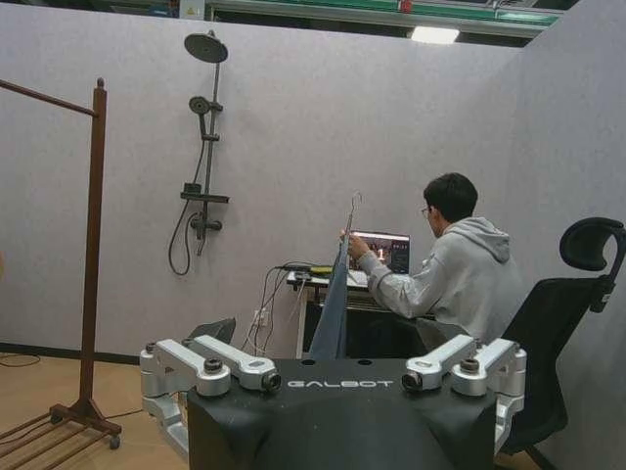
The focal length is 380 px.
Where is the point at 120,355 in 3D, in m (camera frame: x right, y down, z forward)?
(-1.193, 0.743, 2.424)

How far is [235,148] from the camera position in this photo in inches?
92.05

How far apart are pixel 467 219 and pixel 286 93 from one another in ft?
4.674

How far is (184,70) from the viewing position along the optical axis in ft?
7.610

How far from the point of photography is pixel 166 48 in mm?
2315

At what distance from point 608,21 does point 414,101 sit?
93.7 centimetres

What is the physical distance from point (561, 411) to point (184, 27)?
8.780ft

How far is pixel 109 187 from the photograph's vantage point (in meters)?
2.369

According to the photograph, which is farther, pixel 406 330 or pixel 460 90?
pixel 460 90

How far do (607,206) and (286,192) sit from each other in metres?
1.566

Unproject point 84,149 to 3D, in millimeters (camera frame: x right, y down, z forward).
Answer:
(-1379, -548, 2346)

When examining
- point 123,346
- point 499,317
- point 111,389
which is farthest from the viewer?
point 123,346

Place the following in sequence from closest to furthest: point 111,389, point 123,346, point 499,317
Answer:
1. point 499,317
2. point 111,389
3. point 123,346

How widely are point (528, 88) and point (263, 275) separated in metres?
1.870

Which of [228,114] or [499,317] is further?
[228,114]

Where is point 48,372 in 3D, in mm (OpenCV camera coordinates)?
(-1526, 784, 2235)

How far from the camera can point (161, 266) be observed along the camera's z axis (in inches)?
94.05

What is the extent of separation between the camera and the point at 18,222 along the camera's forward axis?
7.865 ft

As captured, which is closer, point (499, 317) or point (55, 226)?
point (499, 317)

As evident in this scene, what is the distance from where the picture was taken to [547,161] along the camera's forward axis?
1912 mm

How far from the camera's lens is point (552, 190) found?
1.843 meters

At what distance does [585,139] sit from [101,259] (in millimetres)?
2643

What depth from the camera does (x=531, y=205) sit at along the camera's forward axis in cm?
200.5
